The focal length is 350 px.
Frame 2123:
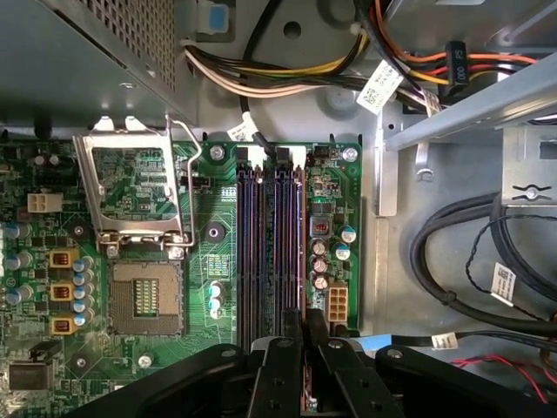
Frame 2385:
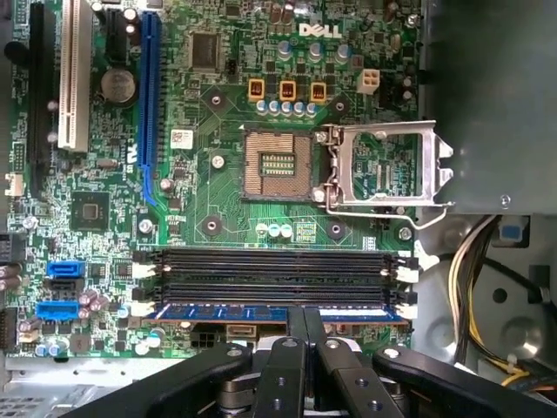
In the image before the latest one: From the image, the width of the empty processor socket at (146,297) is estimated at 1.6 inches.
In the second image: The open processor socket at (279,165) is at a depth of 8.2 inches.
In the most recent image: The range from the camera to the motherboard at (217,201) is 8.1 inches.
